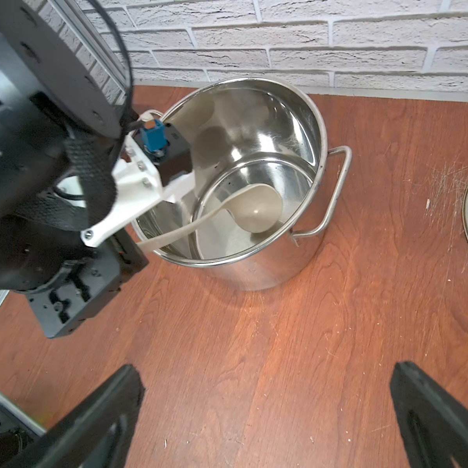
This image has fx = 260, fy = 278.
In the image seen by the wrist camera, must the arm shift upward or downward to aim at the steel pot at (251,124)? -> up
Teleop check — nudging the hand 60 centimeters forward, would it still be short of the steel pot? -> no
